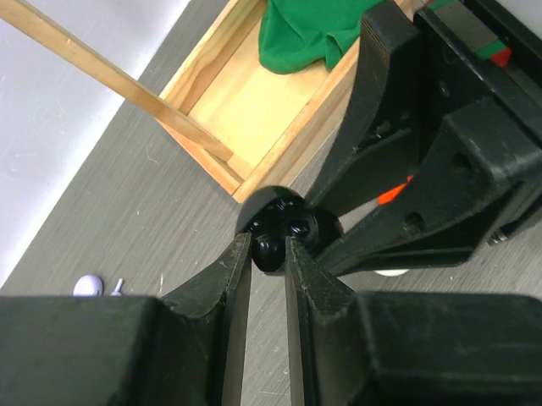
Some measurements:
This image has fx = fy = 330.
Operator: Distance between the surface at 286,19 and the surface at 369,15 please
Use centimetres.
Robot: Roughly 37.8 cm.
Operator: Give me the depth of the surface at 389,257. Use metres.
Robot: Roughly 0.150 m.
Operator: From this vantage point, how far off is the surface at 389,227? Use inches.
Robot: Roughly 4.8 in.
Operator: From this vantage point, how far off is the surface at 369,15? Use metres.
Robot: Roughly 0.104 m.
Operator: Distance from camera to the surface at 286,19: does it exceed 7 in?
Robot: Yes.
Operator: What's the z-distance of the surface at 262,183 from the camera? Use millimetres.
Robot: Roughly 343 mm.
